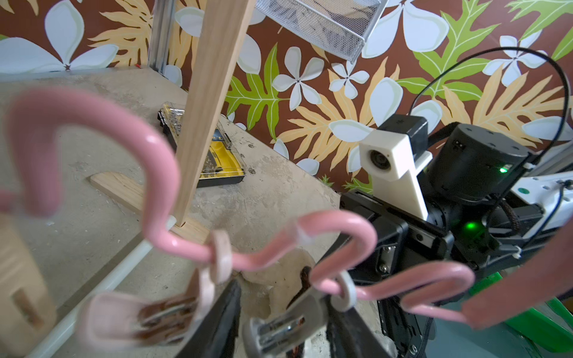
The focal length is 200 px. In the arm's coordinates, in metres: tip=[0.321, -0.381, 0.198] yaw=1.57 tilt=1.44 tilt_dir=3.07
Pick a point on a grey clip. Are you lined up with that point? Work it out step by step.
Grey clip: at (279, 325)
Where the gripper would land if lowered straight down: (284, 288)
Error right in the image ≈ 0.000 m
Error up in the image ≈ -0.013 m
Image right, in the arm's axes = (cos(yaw), sin(yaw)) = (cos(1.57), sin(1.57)) = (0.001, 1.000)
Image up, in the arm's axes = (-sin(yaw), cos(yaw)) = (-1.000, 0.001)
Move = error right × image right + error up × image up = 0.000 × (0.001, 1.000) + (-0.013) × (-1.000, 0.001) = (0.013, 0.000) m
Goal = tip + move = (0.321, -0.381) + (0.013, 0.000) = (0.334, -0.381) m
Distance to move = √(0.013² + 0.000²) = 0.013 m
Lined up (within 0.02 m)? 0.013 < 0.02, so yes
